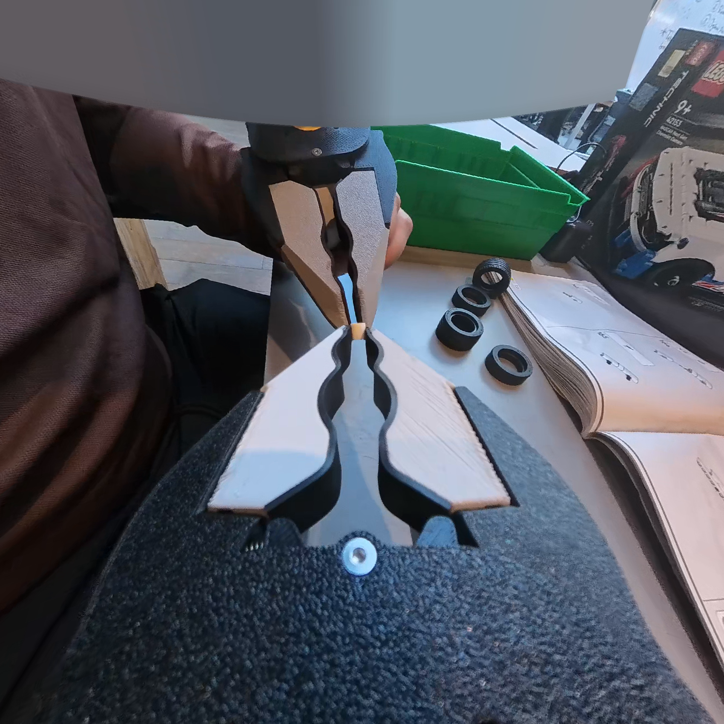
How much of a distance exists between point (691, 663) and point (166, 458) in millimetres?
389

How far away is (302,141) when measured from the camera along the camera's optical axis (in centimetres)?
18.1

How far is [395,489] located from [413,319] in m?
0.27

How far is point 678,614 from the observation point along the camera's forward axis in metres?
0.19

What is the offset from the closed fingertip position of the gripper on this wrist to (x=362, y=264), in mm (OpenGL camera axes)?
(1, 40, -14)

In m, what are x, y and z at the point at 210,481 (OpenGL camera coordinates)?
(-0.034, -0.027, -0.068)

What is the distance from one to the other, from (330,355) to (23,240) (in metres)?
0.20

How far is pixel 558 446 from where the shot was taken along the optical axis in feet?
0.85

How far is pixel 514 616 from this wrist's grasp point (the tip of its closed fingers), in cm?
12.2

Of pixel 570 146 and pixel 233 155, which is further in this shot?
pixel 570 146

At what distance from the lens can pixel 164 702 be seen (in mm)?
37

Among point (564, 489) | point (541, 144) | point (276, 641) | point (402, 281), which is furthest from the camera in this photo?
point (541, 144)

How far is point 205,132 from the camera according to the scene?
27.8 centimetres

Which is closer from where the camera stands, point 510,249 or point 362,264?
point 362,264

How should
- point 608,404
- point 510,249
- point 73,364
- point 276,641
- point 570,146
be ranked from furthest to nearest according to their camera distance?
point 570,146, point 510,249, point 608,404, point 73,364, point 276,641

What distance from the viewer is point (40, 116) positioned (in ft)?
0.61

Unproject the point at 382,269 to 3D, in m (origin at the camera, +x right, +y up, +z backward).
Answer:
(0.011, 0.053, -0.173)

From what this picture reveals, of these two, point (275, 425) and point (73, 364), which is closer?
point (275, 425)

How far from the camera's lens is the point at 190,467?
71 millimetres

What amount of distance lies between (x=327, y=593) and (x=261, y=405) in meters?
0.05

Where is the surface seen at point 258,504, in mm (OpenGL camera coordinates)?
(-22, -30, -63)

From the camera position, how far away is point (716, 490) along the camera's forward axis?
0.816 ft

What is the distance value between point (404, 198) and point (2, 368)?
378mm

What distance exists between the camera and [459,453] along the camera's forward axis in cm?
7.5

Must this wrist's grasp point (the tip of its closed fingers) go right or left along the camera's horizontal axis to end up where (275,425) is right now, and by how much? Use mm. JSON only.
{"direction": "left", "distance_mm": 23}

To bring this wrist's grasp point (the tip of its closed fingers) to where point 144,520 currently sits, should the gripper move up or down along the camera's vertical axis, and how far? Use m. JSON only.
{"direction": "down", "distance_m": 0.046}

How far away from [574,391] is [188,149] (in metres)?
0.41
